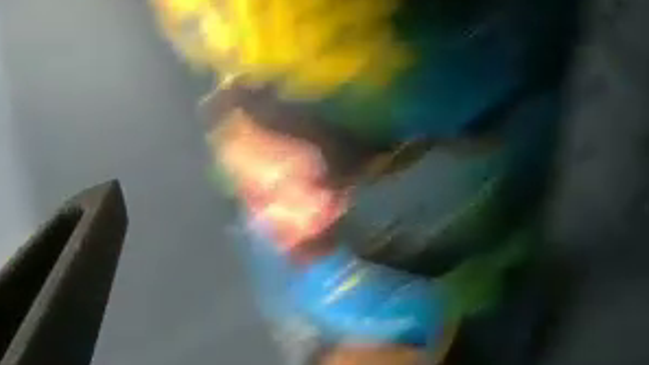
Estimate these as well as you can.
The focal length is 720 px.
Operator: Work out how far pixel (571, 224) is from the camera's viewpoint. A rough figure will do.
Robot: around 217 mm
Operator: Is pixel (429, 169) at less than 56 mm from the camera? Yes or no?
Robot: no
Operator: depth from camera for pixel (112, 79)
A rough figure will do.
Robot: around 334 mm
